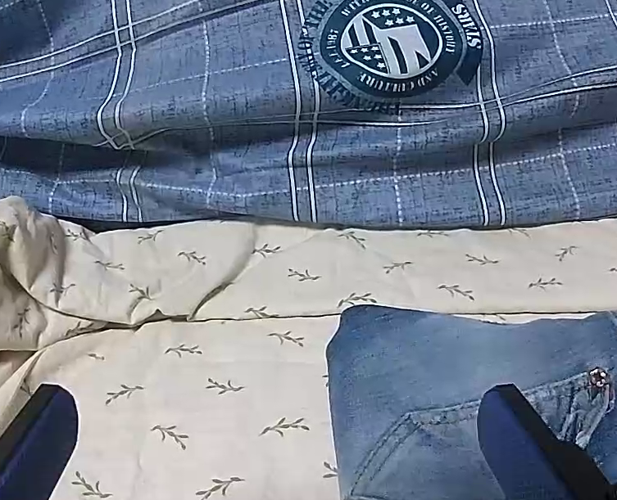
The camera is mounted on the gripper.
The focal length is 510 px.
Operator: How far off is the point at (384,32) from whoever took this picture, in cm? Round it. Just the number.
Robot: 40
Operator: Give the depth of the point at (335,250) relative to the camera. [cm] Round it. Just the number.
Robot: 41
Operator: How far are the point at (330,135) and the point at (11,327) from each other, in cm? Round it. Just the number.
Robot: 29
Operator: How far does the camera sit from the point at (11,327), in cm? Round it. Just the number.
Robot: 31
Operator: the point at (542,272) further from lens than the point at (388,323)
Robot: yes
